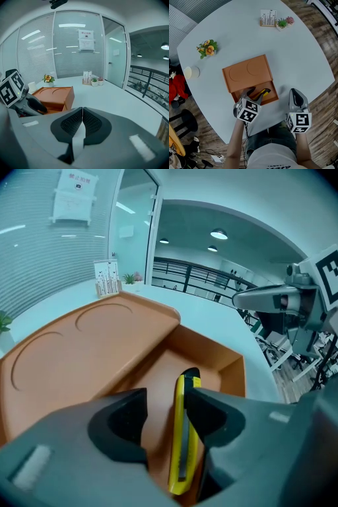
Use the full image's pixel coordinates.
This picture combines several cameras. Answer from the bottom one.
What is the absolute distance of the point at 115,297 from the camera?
168 mm

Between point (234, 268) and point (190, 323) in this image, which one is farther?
point (234, 268)

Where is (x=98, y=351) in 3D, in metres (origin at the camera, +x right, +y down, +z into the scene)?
(-0.066, 0.013, 0.081)

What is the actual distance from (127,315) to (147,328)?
1.66 inches

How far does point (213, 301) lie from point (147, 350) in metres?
0.51

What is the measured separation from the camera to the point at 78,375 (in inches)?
2.32

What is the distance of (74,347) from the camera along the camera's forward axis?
76mm

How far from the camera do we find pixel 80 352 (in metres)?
0.07

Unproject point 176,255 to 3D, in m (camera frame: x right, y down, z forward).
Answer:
(0.470, -4.707, 4.779)

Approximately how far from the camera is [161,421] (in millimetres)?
92

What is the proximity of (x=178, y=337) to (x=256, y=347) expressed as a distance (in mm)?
263

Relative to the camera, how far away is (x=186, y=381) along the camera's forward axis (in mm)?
115

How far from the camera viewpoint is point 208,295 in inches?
174.26

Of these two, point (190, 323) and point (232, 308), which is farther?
point (232, 308)

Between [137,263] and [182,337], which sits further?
[137,263]

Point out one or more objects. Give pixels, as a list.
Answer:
- knife (183, 433)

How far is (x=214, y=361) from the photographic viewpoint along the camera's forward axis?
0.15 metres
